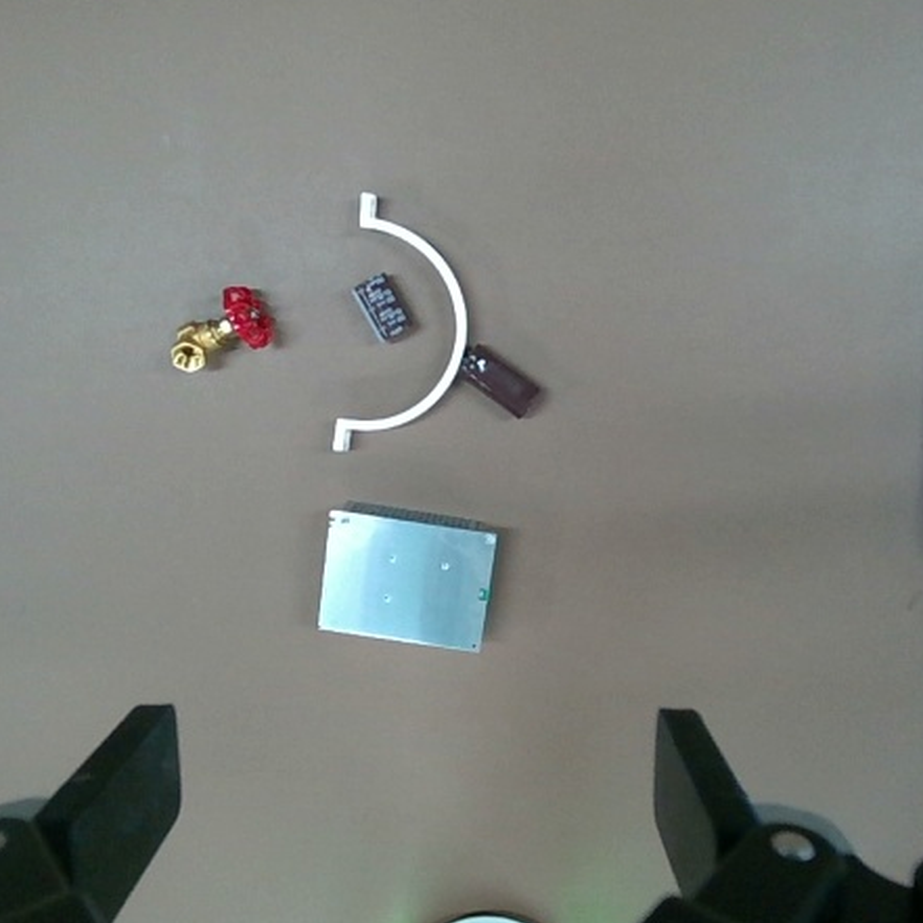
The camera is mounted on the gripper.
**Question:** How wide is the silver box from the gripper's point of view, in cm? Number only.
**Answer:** 13

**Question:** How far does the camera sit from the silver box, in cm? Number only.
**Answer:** 63

